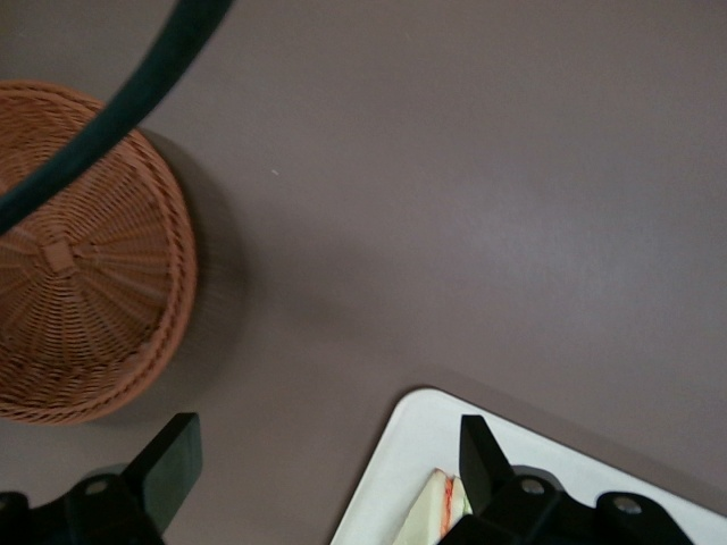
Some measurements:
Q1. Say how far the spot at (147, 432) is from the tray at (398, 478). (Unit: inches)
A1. The segment joining the spot at (147, 432) and the tray at (398, 478) has a length of 10.0 in.

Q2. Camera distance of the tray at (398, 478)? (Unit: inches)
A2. Seen from the camera, the tray at (398, 478) lies at a depth of 16.7 in.

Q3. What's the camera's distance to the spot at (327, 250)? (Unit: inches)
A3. The depth at the spot at (327, 250) is 16.0 in.

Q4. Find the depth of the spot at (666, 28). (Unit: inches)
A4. The photo places the spot at (666, 28) at a depth of 14.4 in.

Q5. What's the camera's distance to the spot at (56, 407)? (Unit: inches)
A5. The spot at (56, 407) lies at roughly 15.4 in from the camera.

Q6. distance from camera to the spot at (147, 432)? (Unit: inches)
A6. Measured from the camera, the spot at (147, 432) is 17.4 in away.

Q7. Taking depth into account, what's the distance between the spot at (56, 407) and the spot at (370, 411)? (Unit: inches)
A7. The straight-line distance between the spot at (56, 407) and the spot at (370, 411) is 11.1 in.

